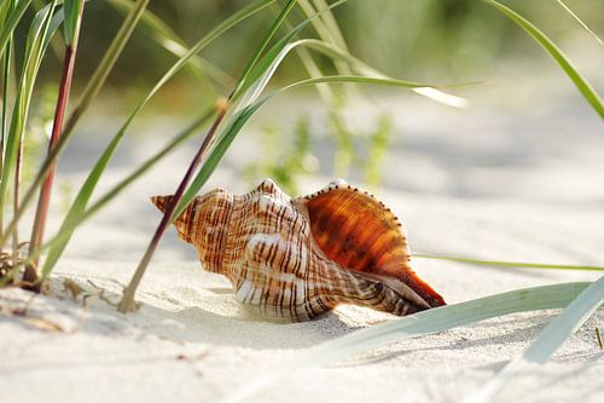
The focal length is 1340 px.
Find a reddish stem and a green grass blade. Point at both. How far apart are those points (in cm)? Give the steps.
Reddish stem: at (51, 145), depth ≈ 44.3 cm
Green grass blade: at (419, 329), depth ≈ 43.0 cm
Offset across the image ≈ 13.5 cm
Depth offset = 44.3 - 43.0 = 1.3 cm
Total distance = sqrt(offset across the image^2 + depth offset^2) = sqrt(13.5^2 + 1.3^2) = 13.6 cm
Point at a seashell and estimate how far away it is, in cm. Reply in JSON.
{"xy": [306, 249], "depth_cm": 47.3}
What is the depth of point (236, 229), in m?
0.479
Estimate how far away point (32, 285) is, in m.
0.419
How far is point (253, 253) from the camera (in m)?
0.466
